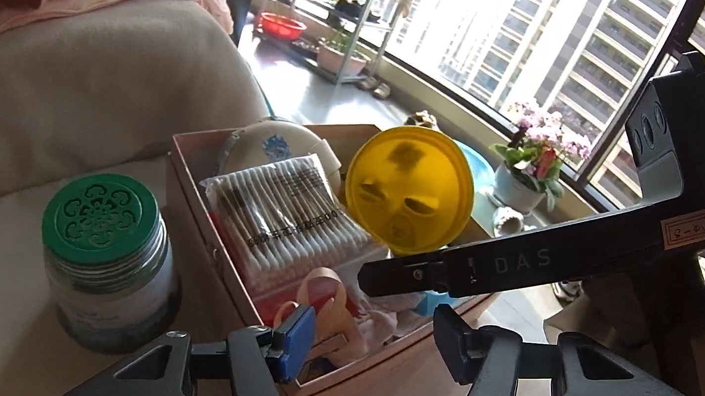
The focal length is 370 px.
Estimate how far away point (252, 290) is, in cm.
17.9
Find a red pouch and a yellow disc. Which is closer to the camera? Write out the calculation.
Red pouch: pixel (323, 292), depth ≈ 18.0 cm
Yellow disc: pixel (409, 188), depth ≈ 28.6 cm
Compare the depths: 18.0 < 28.6
Closer: red pouch
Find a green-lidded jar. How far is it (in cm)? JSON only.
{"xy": [105, 252], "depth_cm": 13.2}
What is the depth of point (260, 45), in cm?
218.1
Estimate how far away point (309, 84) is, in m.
1.927
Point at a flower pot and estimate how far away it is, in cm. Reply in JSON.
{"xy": [530, 178], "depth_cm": 152.7}
